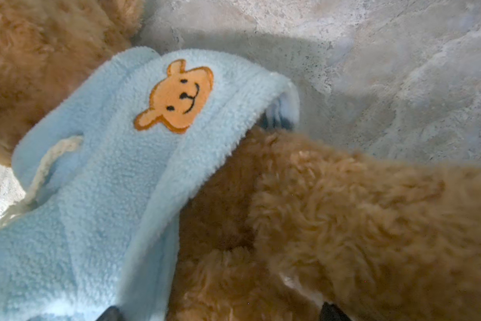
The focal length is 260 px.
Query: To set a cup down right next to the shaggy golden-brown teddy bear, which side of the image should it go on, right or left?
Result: right
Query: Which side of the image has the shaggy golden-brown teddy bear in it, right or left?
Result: right
